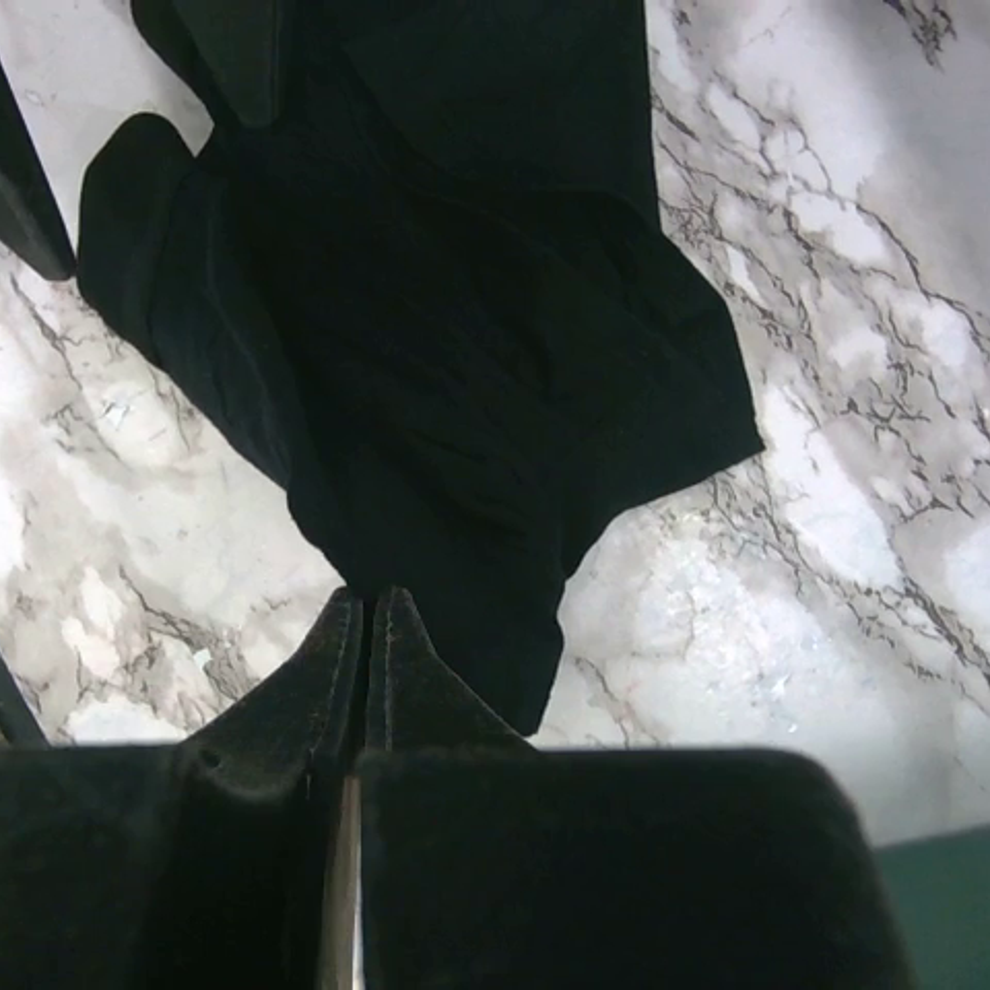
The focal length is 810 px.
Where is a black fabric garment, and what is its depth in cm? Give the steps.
Position in the image: (448, 331)
Endpoints: (275, 478), (649, 132)
Size in the image = sqrt((649 - 275)^2 + (478 - 132)^2) = 510 px
True size: about 16.3 cm
Distance = focal length * true size / size in the image = 810 * 16.3 / 510 = 25.9 cm
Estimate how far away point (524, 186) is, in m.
0.255
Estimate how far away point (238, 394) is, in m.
0.264
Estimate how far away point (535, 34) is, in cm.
24.6
